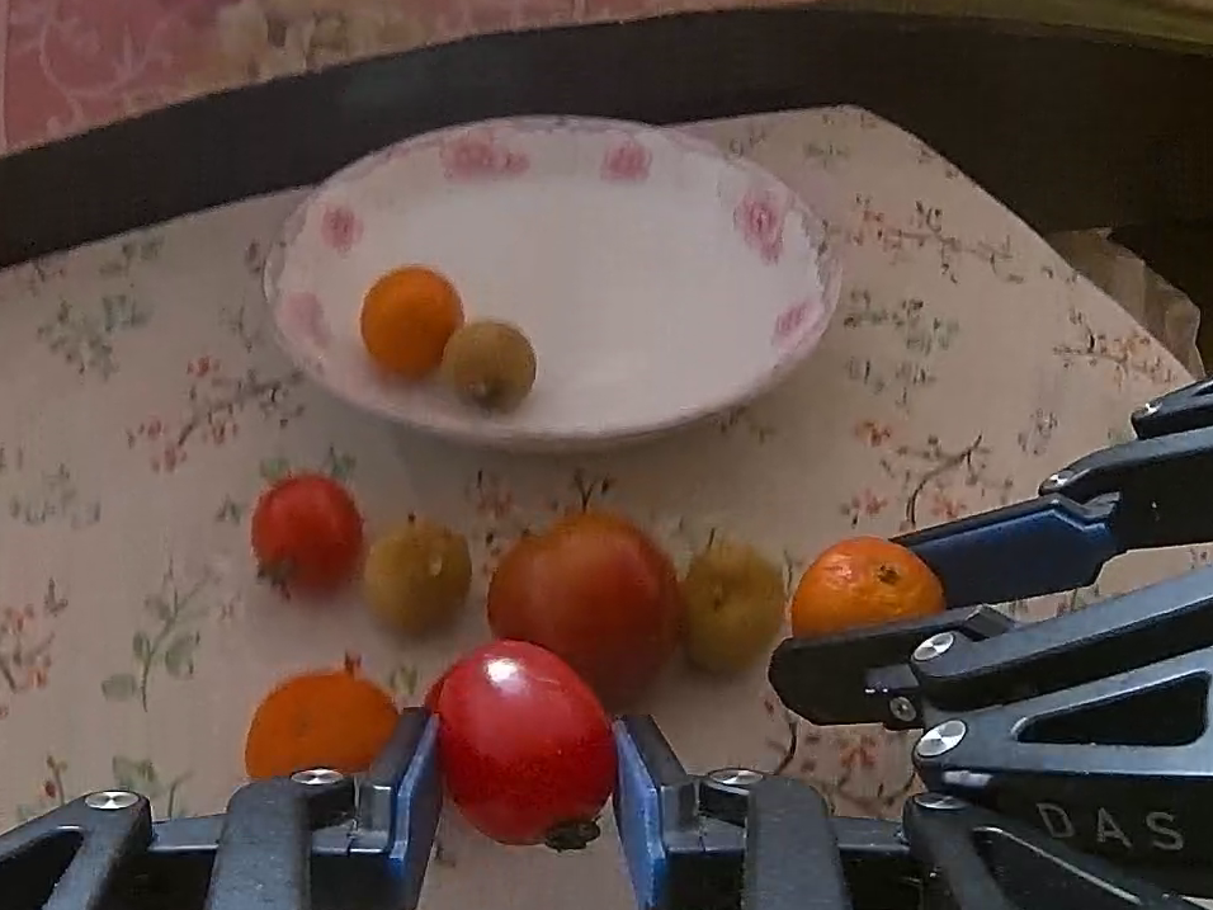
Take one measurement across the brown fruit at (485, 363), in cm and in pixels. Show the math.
True size ≈ 2.6 cm
Edges: (446, 350), (534, 380)
Size in the image = sqrt((534 - 446)^2 + (380 - 350)^2) = 93 px
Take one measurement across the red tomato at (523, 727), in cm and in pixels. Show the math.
True size ≈ 3.1 cm
Edges: (510, 640), (542, 841)
Size in the image = sqrt((542 - 510)^2 + (841 - 640)^2) = 204 px
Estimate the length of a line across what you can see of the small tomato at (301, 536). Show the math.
True size ≈ 2.9 cm
Edges: (249, 536), (366, 536)
Size in the image = 366 - 249 = 117 px
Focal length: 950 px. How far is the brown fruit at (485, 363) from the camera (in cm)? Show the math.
Depth = focal length * true size / size in the image = 950 * 2.6 / 93 = 26.6 cm
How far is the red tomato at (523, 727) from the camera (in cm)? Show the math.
Depth = focal length * true size / size in the image = 950 * 3.1 / 204 = 14.4 cm
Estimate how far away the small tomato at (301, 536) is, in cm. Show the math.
Depth = focal length * true size / size in the image = 950 * 2.9 / 117 = 23.5 cm
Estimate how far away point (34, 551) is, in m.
0.247
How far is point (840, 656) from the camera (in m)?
0.158
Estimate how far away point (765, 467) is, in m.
0.267
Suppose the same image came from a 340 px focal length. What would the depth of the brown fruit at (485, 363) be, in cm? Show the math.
Depth = focal length * true size / size in the image = 340 * 2.6 / 93 = 9.5 cm
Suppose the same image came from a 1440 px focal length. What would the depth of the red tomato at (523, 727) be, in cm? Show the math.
Depth = focal length * true size / size in the image = 1440 * 3.1 / 204 = 21.9 cm
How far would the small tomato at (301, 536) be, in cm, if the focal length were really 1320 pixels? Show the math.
Depth = focal length * true size / size in the image = 1320 * 2.9 / 117 = 32.7 cm
